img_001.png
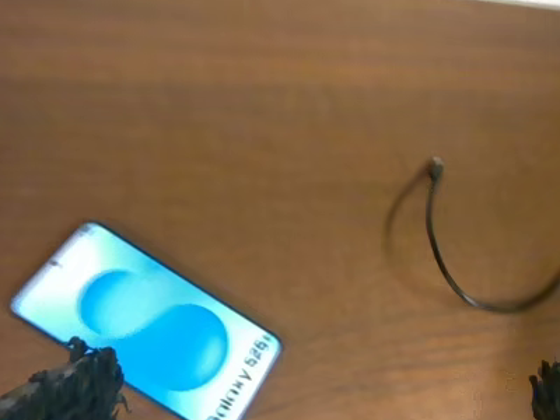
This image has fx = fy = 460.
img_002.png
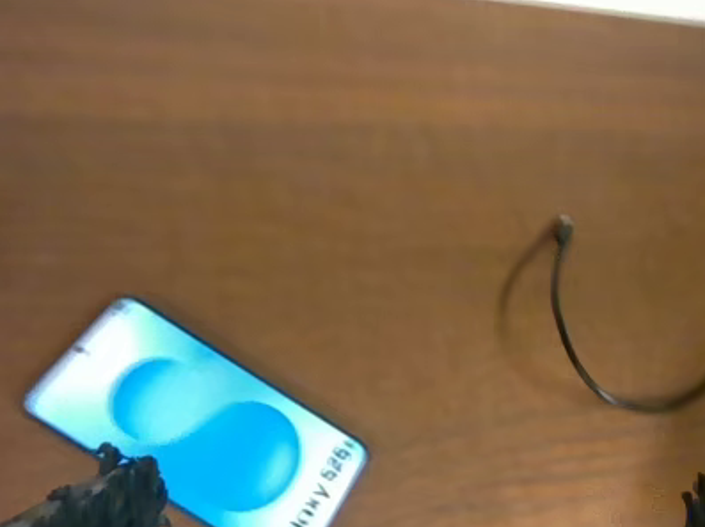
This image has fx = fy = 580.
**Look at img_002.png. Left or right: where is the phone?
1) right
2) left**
2

